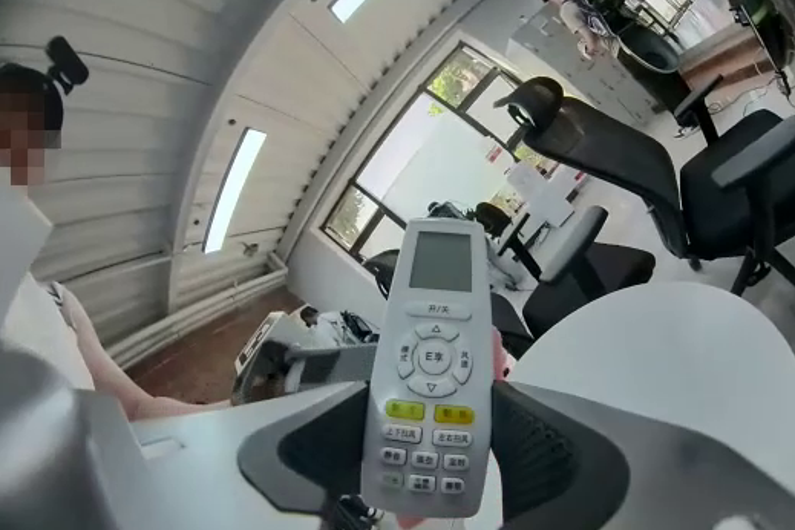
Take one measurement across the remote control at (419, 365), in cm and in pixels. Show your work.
Real size ≈ 5.7 cm
Edges: (374, 360), (491, 374)
Apparent size = √((491 − 374)² + (374 − 360)²) = 118 px
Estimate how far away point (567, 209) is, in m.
2.302
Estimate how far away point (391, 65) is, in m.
2.385
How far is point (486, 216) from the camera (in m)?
2.726
